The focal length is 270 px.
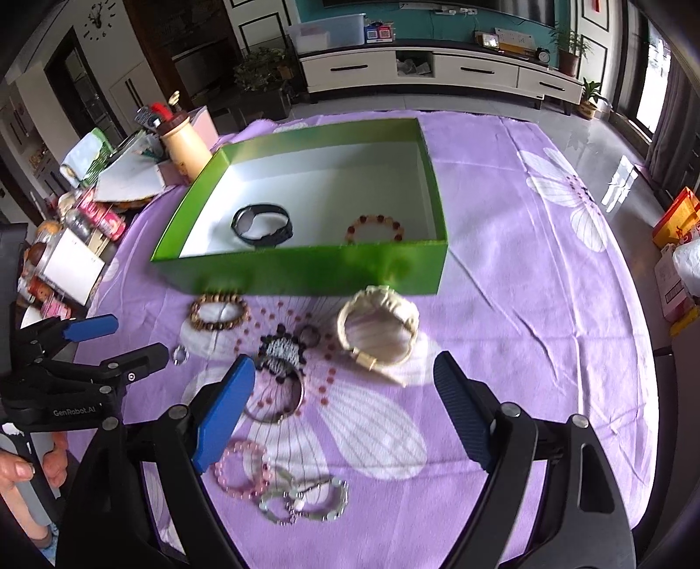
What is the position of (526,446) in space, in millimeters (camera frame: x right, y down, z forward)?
(49, 44, 51)

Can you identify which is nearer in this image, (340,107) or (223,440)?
(223,440)

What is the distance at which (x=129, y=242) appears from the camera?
37.7 centimetres

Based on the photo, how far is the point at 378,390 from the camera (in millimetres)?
199

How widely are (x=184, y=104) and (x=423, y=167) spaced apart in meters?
2.818

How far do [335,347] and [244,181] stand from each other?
0.301 m

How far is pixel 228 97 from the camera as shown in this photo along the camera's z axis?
2.155 m

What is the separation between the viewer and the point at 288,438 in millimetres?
188

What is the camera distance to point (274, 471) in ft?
0.571

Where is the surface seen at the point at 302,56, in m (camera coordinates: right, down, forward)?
(-0.272, -1.457, 1.239)

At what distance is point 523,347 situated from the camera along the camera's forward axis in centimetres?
19.1

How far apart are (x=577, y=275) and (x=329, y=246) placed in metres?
0.263

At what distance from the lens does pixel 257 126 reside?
479 millimetres

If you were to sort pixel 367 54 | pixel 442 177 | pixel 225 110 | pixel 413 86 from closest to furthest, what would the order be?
pixel 442 177, pixel 367 54, pixel 413 86, pixel 225 110

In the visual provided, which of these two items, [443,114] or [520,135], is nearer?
[520,135]

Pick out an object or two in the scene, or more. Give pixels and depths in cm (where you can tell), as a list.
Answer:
- yellow bear bottle [184,145]: 35.5 cm
- green box [306,272]: 21.4 cm
- red-bead bracelet [350,230]
- black watch band [263,241]
- cream bangle watch [385,298]
- pink bracelet [228,477]

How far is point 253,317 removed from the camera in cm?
25.2

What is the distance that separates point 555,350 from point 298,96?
202.3 cm
